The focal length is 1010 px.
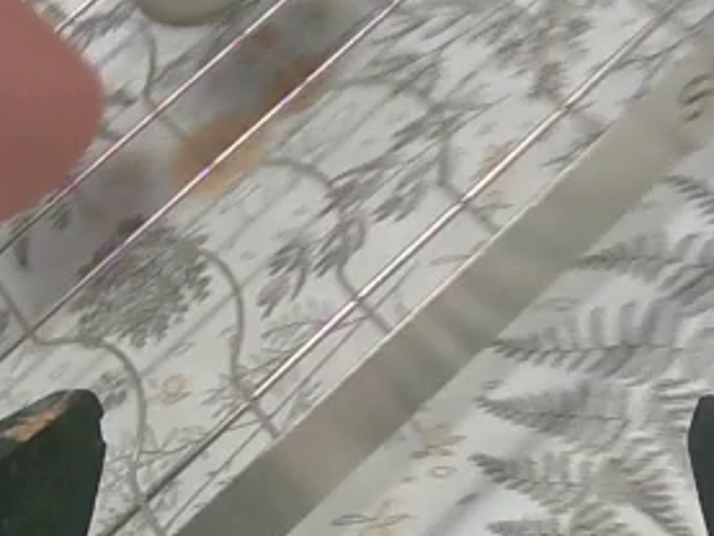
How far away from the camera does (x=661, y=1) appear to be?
13.66 inches

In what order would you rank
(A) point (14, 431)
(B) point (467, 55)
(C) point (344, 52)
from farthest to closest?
1. (C) point (344, 52)
2. (B) point (467, 55)
3. (A) point (14, 431)

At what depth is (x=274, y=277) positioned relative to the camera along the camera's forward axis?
0.352 metres

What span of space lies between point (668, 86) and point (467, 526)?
0.415ft

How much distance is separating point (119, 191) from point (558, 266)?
0.723ft

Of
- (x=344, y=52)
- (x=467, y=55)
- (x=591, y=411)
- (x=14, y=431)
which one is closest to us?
(x=14, y=431)

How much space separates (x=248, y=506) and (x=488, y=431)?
3.24 inches

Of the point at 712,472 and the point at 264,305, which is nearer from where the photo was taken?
the point at 712,472

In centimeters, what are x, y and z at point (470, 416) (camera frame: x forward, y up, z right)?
(29.0, -4.3, 3.3)

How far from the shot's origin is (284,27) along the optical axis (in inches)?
16.74

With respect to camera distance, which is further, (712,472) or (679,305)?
(679,305)

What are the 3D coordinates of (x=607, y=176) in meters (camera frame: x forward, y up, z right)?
(0.240, 0.022, 0.060)

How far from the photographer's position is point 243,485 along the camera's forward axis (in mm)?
228

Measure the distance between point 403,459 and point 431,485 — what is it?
0.013 metres

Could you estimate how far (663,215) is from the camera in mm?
300

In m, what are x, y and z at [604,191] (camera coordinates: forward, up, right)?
(0.242, 0.018, 0.060)

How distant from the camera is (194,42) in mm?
446

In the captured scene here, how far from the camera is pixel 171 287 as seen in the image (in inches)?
14.55

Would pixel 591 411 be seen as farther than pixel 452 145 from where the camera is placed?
No

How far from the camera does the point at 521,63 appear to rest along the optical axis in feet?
1.176

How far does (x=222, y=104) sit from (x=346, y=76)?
5.5cm

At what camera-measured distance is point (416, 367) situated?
0.782ft

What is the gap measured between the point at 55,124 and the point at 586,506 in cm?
20.9
